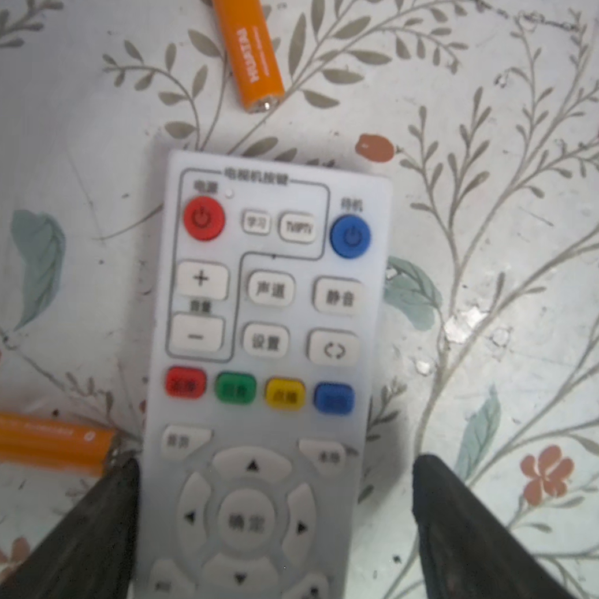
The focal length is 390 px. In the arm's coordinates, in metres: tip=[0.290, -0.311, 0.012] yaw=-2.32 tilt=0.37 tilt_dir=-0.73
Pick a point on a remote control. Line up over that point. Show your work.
Remote control: pixel (265, 334)
Going straight down, the gripper lands at: (280, 480)
Offset right in the image ≈ -0.004 m
Offset up in the image ≈ 0.036 m
Image right, in the arm's axes = (cos(yaw), sin(yaw)) = (cos(-2.32), sin(-2.32)) = (-0.681, -0.732)
Image up, in the arm's axes = (-sin(yaw), cos(yaw)) = (0.732, -0.681)
Move = offset right × image right + offset up × image up = -0.004 × (-0.681, -0.732) + 0.036 × (0.732, -0.681) = (0.029, -0.022) m
Goal = tip + move = (0.290, -0.311) + (0.029, -0.022) = (0.319, -0.333) m
Distance to move = √(0.029² + (-0.022)²) = 0.036 m
Lined up before the move (within 0.02 m)? 0.036 ≥ 0.02, so no
